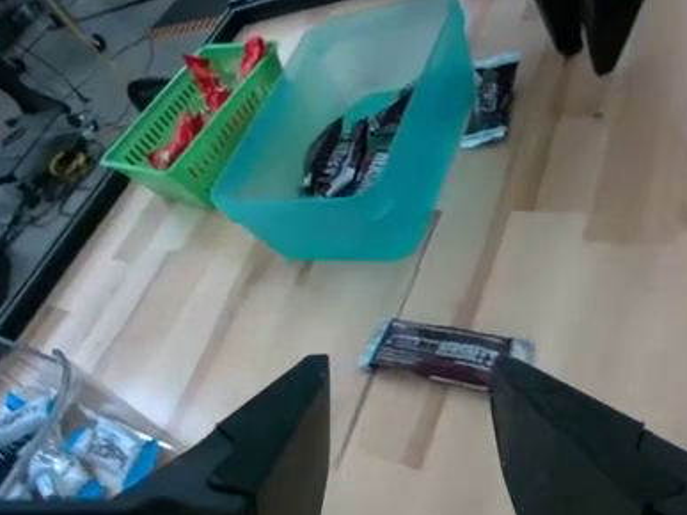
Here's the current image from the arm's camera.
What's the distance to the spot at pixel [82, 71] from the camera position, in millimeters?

From the lens, the spot at pixel [82, 71] is about 3791mm away.

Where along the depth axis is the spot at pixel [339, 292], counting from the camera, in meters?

The camera sees the spot at pixel [339, 292] at a depth of 0.354m.

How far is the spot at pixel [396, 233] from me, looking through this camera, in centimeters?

From where the picture was taken, the spot at pixel [396, 233] is about 33.0cm away.

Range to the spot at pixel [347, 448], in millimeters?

The spot at pixel [347, 448] is at a depth of 285mm.

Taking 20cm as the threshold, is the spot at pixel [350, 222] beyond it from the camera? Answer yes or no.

yes

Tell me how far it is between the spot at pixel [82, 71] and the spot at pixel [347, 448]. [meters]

The real-world distance between the spot at pixel [82, 71] and the spot at pixel [347, 448] is approximately 4.098m.

